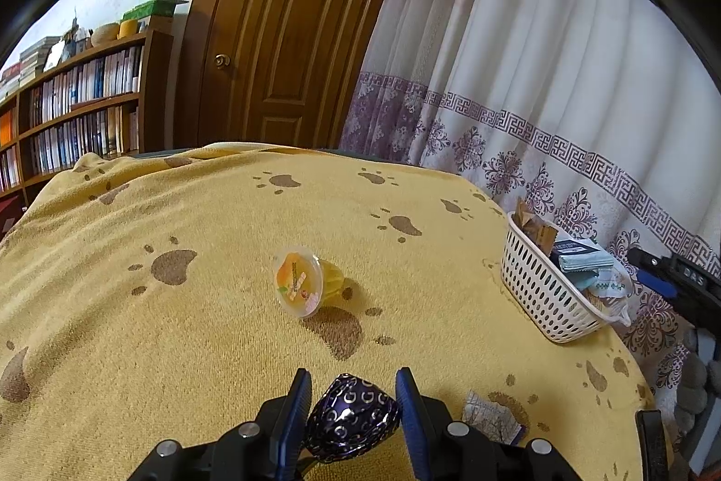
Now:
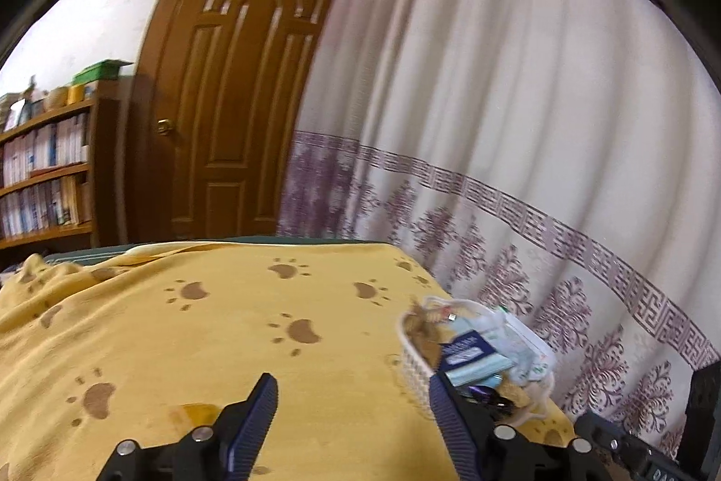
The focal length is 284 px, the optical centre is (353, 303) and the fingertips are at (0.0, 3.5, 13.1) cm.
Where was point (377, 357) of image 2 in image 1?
[475, 258]
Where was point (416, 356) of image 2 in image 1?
[531, 244]
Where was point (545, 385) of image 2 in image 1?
[622, 303]
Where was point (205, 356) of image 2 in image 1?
[310, 230]
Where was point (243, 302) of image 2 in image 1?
[340, 194]
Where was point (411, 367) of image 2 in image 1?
[522, 258]
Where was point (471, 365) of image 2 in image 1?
[582, 255]
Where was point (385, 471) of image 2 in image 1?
[501, 356]
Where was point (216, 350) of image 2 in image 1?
[321, 226]
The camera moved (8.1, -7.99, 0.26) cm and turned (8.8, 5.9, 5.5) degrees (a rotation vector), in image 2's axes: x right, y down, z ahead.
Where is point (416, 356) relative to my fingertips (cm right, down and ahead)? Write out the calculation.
In image 1: (531, 244)
Lens distortion: too large to triangulate
Depth by eye ≈ 23.9 cm
Right of the camera ≈ 5.5 cm
Down from the camera ≈ 4.6 cm
Offset = (right, down, depth) − fingertips = (5.5, 4.6, 23.9) − (0.0, 3.5, 13.1) = (5.5, 1.1, 10.8) cm
Between the fingers? no
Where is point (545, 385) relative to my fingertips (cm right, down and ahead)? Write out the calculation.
In image 1: (622, 303)
Lens distortion: too large to triangulate
Depth by eye ≈ 24.7 cm
Right of the camera ≈ 20.9 cm
Down from the camera ≈ 8.9 cm
Offset = (right, down, depth) − fingertips = (20.9, 8.9, 24.7) − (0.0, 3.5, 13.1) = (20.9, 5.4, 11.6) cm
Between the fingers? no
